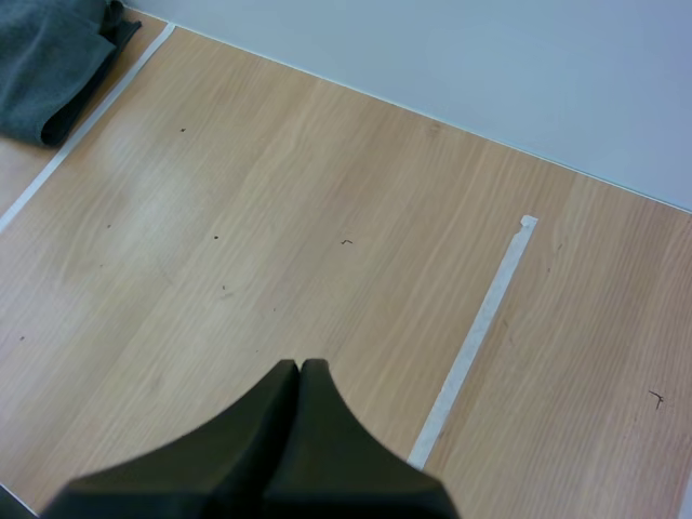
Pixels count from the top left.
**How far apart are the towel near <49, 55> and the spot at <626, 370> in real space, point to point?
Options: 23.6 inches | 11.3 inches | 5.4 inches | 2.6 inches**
23.6 inches

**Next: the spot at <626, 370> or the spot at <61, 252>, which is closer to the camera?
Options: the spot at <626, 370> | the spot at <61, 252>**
the spot at <626, 370>

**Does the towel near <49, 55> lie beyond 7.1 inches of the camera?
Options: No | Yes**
Yes

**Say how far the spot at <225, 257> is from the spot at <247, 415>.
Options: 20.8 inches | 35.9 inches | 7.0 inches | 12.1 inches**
12.1 inches

